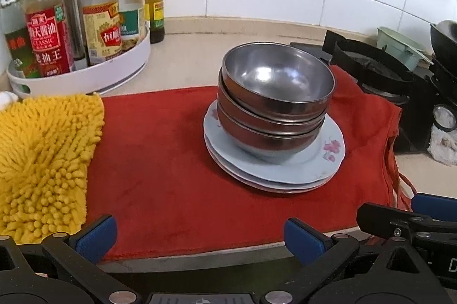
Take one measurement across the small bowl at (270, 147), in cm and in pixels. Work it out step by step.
Physical size ≈ 8.9 cm
Edges: (223, 128), (310, 144)
Size in the image = √((310 − 223)² + (144 − 128)²) = 88 px
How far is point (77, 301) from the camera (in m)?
0.055
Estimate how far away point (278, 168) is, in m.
0.271
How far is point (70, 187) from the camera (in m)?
0.262
